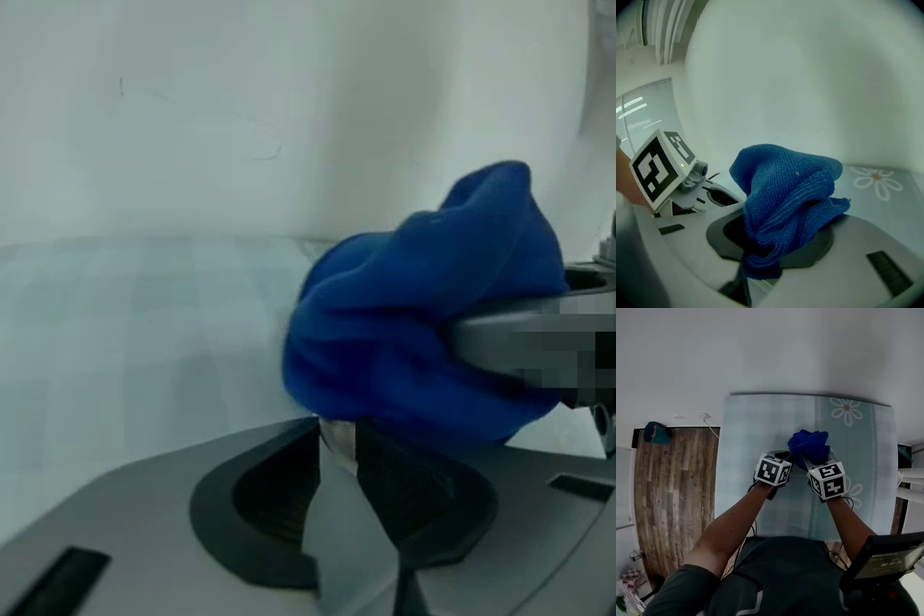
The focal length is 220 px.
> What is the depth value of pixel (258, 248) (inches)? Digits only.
12.1
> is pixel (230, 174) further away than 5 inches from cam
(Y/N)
Y
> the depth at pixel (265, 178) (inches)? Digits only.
11.1
